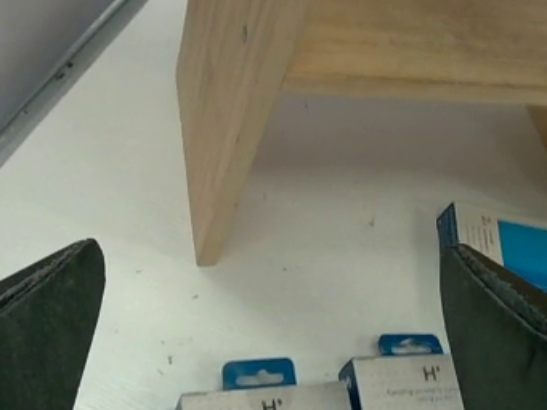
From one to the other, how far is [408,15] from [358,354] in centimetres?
25.2

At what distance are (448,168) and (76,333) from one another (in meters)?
0.522

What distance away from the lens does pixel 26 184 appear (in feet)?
1.608

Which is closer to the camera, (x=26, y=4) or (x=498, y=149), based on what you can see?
(x=26, y=4)

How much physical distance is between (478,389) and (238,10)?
0.919 ft

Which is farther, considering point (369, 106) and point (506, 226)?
point (369, 106)

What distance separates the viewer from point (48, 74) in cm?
58.4

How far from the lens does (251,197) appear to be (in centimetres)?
53.4

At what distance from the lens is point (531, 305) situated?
10.0cm

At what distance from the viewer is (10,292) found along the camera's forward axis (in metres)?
0.108

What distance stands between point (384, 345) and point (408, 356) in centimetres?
2.2

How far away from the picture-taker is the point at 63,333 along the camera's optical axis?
12.4cm

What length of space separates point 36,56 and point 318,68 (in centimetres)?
33.6

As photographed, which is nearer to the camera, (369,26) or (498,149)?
(369,26)

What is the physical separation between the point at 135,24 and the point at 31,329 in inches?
21.52

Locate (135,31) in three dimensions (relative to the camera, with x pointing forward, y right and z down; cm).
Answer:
(60.5, -13.2, -16.8)

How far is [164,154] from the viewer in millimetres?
536

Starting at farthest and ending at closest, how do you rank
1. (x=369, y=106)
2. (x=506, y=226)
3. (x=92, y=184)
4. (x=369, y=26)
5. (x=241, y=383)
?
(x=369, y=106), (x=506, y=226), (x=92, y=184), (x=241, y=383), (x=369, y=26)

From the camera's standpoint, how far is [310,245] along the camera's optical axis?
0.522 m

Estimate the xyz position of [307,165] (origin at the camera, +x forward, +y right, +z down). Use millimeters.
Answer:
(566, 31, -36)

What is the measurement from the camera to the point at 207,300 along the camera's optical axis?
475 mm

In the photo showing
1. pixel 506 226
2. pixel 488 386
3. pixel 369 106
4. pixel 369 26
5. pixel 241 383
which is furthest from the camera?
pixel 369 106

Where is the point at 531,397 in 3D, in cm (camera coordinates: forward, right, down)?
(9.1, 3.8, 2.8)
